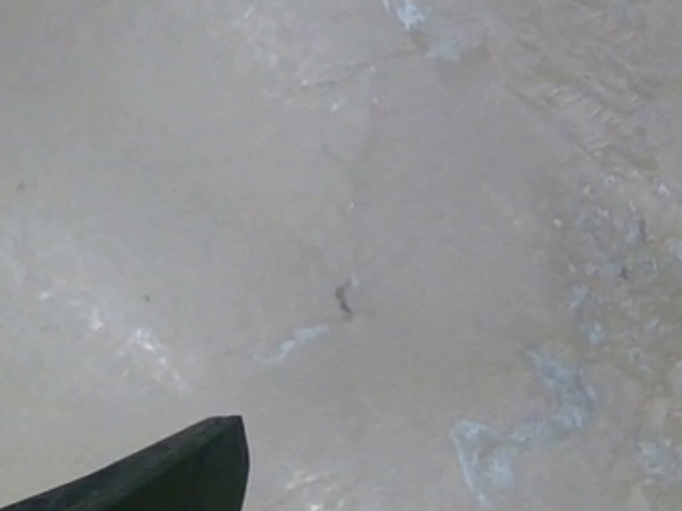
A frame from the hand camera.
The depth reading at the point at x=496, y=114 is 31.9 cm.
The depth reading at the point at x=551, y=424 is 31.1 cm.
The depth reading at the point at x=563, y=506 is 31.0 cm.
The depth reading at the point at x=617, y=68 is 30.7 cm.
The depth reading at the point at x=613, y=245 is 30.6 cm.
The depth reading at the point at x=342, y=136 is 33.4 cm.
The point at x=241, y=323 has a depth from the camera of 34.2 cm.
